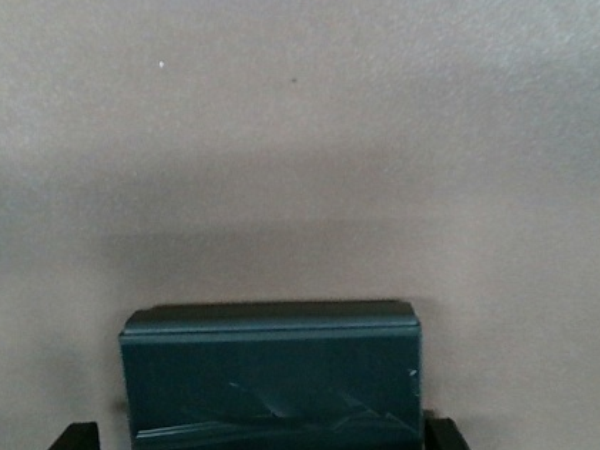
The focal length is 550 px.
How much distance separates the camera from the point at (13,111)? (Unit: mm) 135 mm.
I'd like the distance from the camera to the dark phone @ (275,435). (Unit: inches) Depth: 5.1 in.
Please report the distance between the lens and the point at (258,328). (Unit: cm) Roughly 12.8 cm.
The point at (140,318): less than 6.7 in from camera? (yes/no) yes
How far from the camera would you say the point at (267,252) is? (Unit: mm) That's 139 mm.
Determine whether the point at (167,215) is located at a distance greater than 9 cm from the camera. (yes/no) yes
